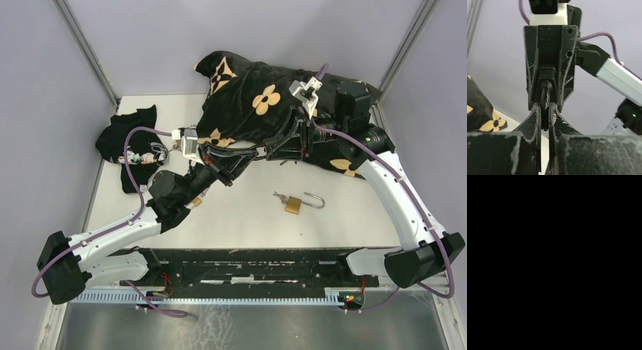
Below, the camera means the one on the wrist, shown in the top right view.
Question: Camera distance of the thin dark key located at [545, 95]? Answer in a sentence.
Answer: The z-distance from the camera to the thin dark key located at [545, 95] is 149 millimeters.

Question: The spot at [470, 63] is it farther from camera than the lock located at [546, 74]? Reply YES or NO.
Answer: YES

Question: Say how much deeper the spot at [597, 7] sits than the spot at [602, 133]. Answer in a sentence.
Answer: The additional distance from the camera to the spot at [597, 7], beyond the spot at [602, 133], is 159 millimeters.

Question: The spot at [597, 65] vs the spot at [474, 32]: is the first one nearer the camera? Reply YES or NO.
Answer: YES

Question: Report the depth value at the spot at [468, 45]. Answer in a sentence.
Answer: The distance from the camera to the spot at [468, 45] comes out to 765 millimeters.

